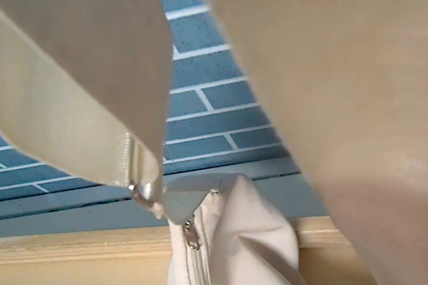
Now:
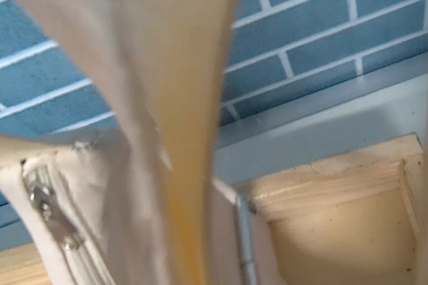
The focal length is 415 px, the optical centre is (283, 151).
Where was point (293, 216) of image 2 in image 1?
[326, 247]
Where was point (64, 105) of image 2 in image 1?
[170, 129]
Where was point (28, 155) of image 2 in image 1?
[190, 202]
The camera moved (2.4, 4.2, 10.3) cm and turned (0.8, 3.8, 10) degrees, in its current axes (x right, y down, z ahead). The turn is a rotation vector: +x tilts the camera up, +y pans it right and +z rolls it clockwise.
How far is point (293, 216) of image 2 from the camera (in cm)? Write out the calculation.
In image 1: (326, 247)
Lens distortion: small, but non-square pixels can throw off triangulation
Estimated depth ≈ 32.1 cm
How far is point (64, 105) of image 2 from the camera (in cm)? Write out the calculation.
In image 1: (170, 129)
Lens distortion: small
Without the rotation = (170, 129) rotated by (-0.8, -3.8, -10) degrees = (138, 157)
Shift in x = 138 - 64 = 74 px
Pixels from centre = 138 - 283 = -145 px
Depth = (focal length · move right - pixels from centre · move ahead) / shift = (415 · 2.4 - (-145) · 10.3) / 74 = (996 - (-1493.5)) / 74 = 2489.5 / 74 = 33.6 cm
